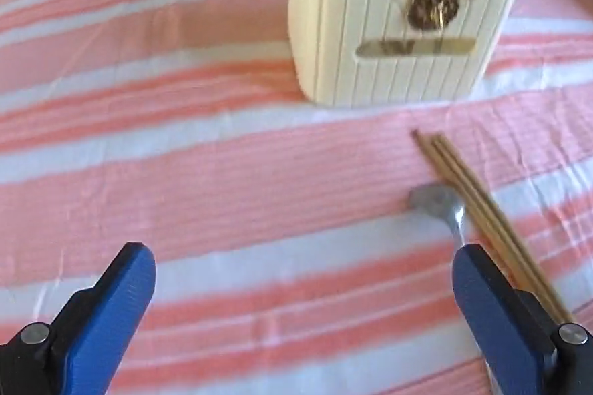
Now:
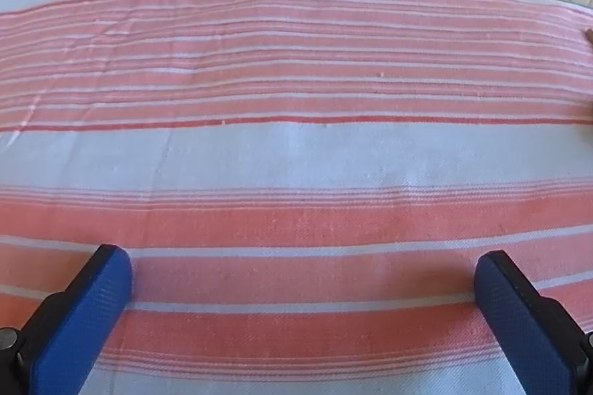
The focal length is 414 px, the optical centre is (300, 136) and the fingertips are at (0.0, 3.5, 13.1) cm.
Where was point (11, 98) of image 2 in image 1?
[43, 255]
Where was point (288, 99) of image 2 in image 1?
[211, 236]
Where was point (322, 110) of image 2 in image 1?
[230, 240]
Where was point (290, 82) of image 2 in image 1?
[210, 225]
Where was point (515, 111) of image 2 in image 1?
[348, 215]
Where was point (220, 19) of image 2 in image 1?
[160, 184]
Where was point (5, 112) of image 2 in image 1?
[43, 265]
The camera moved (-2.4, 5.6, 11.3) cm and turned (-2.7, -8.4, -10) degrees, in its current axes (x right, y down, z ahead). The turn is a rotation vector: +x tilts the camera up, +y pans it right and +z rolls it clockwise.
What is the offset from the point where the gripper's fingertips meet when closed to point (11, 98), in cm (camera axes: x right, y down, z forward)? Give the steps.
Same point in image 1: (43, 255)
Lens distortion: too large to triangulate
Depth ~ 14.4 cm
Right of the camera ~ -12.3 cm
Down from the camera ~ -1.6 cm
From the fingertips = (right, down, depth) - fingertips = (-12.3, -1.6, 14.4) - (0.0, 3.5, 13.1) = (-12.3, -5.1, 1.3) cm
Between the fingers? no
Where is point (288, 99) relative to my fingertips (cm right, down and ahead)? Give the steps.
Same point in image 1: (211, 236)
Lens distortion: small
Without the rotation = (211, 236) rotated by (2.7, 8.4, 10) degrees = (260, 202)
Shift in y = 202 - 99 = 103 px
Pixels from centre = 202 - 136 = 66 px
Depth = (focal length * move down - pixels from centre * move ahead) / shift = (414 * 5.6 - 66 * 11.3) / 103 = (2318.4 - 745.8) / 103 = 1572.6 / 103 = 15.3 cm
Right of the camera = (x - centre x) * depth / focal length = (288 - 300) * 15.3 / 414 = -0.4 cm
Down from the camera = (y - centre y) * depth / focal length = (99 - 136) * 15.3 / 414 = -1.4 cm
From the fingertips = (right, down, depth) - fingertips = (-0.4, -1.4, 15.3) - (0.0, 3.5, 13.1) = (-0.4, -4.9, 2.2) cm
Between the fingers? no
